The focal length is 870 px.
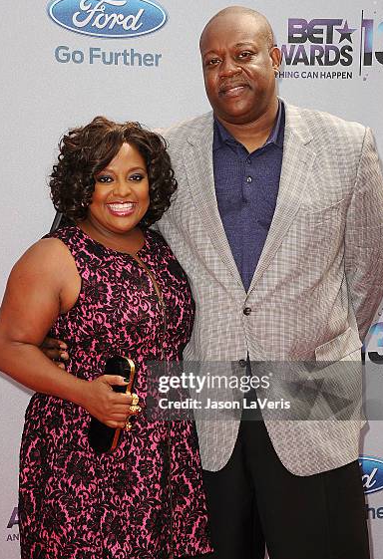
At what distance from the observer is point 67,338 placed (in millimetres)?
1999

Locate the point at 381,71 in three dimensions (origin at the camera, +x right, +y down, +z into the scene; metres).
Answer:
(0.62, -0.68, 2.84)

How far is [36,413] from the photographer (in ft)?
6.83

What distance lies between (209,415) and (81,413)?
0.33 m

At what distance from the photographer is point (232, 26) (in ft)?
7.03

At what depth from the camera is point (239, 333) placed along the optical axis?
6.92ft

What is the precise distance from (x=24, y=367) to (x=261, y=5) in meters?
1.49

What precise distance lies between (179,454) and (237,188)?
2.17ft

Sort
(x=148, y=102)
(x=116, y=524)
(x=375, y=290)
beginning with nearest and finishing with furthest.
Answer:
(x=116, y=524) < (x=375, y=290) < (x=148, y=102)

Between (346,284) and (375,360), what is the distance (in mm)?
690

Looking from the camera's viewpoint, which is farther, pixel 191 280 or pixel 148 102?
pixel 148 102

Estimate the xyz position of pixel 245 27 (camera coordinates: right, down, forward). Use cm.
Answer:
(13, -62, 214)

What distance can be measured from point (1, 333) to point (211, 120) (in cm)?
80

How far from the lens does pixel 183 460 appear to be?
82.8 inches

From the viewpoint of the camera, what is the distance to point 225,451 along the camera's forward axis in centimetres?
212

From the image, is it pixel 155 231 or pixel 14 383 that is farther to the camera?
pixel 14 383

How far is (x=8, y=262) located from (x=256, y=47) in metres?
1.17

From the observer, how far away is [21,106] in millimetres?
2799

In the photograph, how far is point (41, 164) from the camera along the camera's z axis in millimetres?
2830

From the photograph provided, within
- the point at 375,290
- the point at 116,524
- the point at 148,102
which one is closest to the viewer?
the point at 116,524

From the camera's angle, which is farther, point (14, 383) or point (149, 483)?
point (14, 383)

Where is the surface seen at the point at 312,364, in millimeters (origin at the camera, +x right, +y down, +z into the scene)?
(301, 211, 2169)

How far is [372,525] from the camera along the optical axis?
304cm
